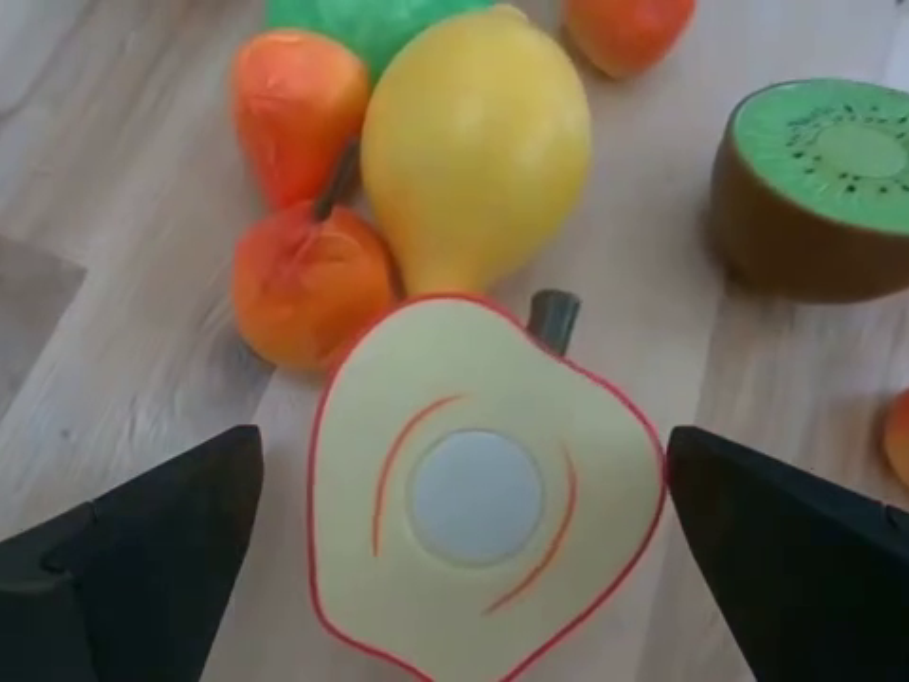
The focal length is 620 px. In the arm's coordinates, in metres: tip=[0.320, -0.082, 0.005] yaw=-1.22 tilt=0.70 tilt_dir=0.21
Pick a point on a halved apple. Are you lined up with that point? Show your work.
Halved apple: at (483, 482)
Going straight down, the gripper lands at: (477, 453)
Offset right in the picture ~ -0.004 m
Offset up in the picture ~ -0.007 m
Picture right, in the arm's axes = (cos(yaw), sin(yaw)) = (cos(-1.22), sin(-1.22)) = (0.344, -0.939)
Picture up, in the arm's axes = (-sin(yaw), cos(yaw)) = (0.939, 0.344)
Move = offset right * picture right + offset up * picture up = -0.004 * (0.344, -0.939) + (-0.007) * (0.939, 0.344) = (-0.008, 0.001) m
Target = tip + move = (0.320, -0.082) + (-0.008, 0.001) = (0.312, -0.081) m
Length of the move = sqrt((-0.008)**2 + 0.001**2) = 0.008 m
Lined up (within 0.02 m)? 0.008 < 0.02, so yes
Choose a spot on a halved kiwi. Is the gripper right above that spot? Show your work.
Halved kiwi: at (862, 180)
Going straight down, the gripper lands at: (477, 453)
Offset right in the picture ~ 0.070 m
Offset up in the picture ~ 0.048 m
Picture right, in the arm's axes = (cos(yaw), sin(yaw)) = (cos(-1.22), sin(-1.22)) = (0.344, -0.939)
Picture up, in the arm's axes = (-sin(yaw), cos(yaw)) = (0.939, 0.344)
Move = offset right * picture right + offset up * picture up = 0.070 * (0.344, -0.939) + 0.048 * (0.939, 0.344) = (0.069, -0.049) m
Target = tip + move = (0.320, -0.082) + (0.069, -0.049) = (0.389, -0.131) m
Length of the move = sqrt(0.069**2 + (-0.049)**2) = 0.085 m
Lined up (within 0.02 m)? 0.085 >= 0.02, so no
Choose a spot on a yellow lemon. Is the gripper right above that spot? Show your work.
Yellow lemon: at (474, 143)
Going straight down, the gripper lands at: (477, 453)
Offset right in the picture ~ -0.005 m
Offset up in the picture ~ 0.045 m
Picture right, in the arm's axes = (cos(yaw), sin(yaw)) = (cos(-1.22), sin(-1.22)) = (0.344, -0.939)
Picture up, in the arm's axes = (-sin(yaw), cos(yaw)) = (0.939, 0.344)
Move = offset right * picture right + offset up * picture up = -0.005 * (0.344, -0.939) + 0.045 * (0.939, 0.344) = (0.041, 0.020) m
Target = tip + move = (0.320, -0.082) + (0.041, 0.020) = (0.361, -0.062) m
Length of the move = sqrt(0.041**2 + 0.020**2) = 0.046 m
Lined up (within 0.02 m)? 0.046 >= 0.02, so no
